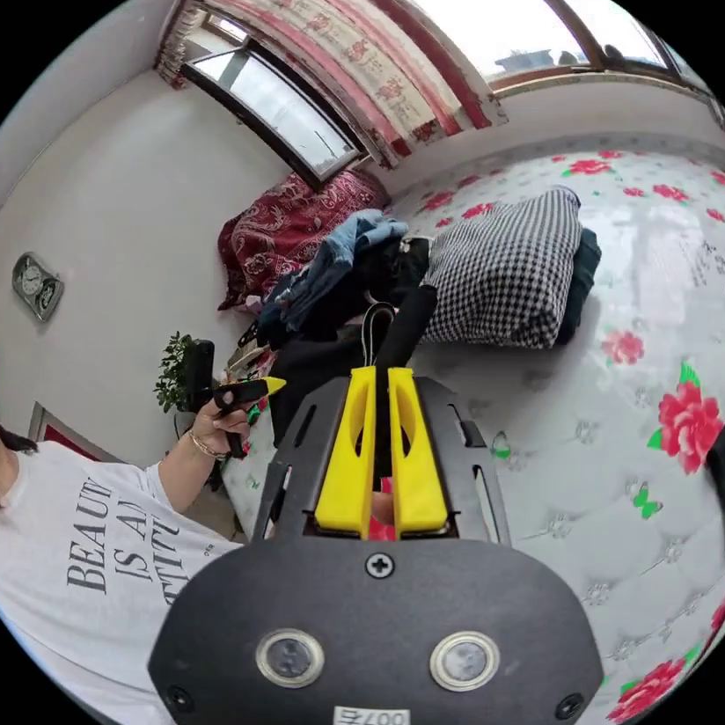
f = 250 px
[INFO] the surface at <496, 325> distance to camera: 30.2 cm
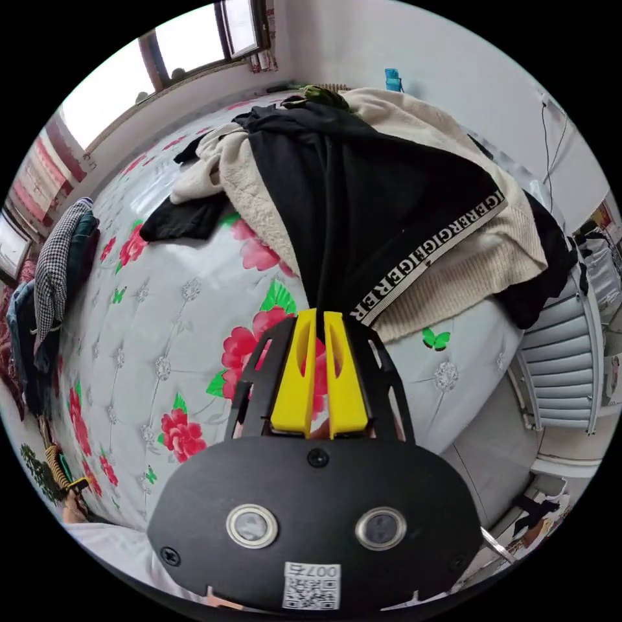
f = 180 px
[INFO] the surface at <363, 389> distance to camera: 7.0 cm
